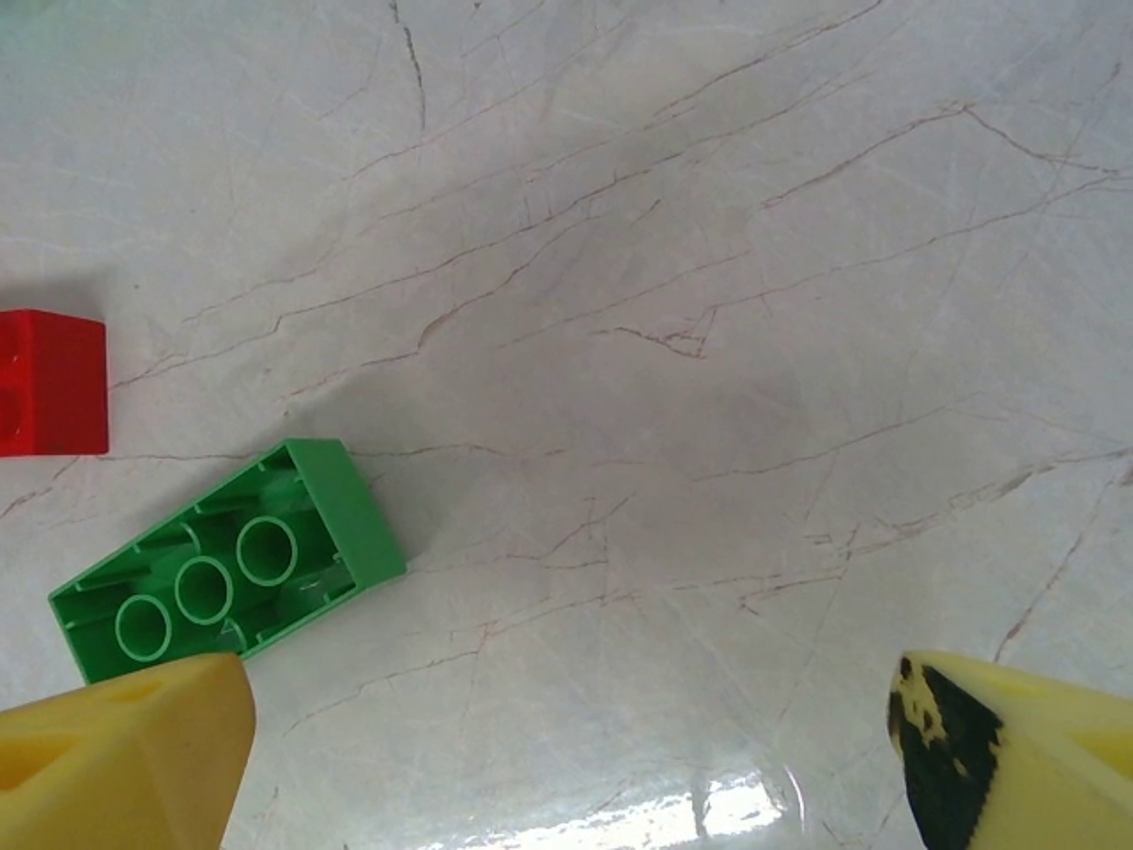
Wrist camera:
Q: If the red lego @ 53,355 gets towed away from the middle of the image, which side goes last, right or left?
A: right
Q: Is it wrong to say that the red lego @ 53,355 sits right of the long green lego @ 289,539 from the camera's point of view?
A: yes
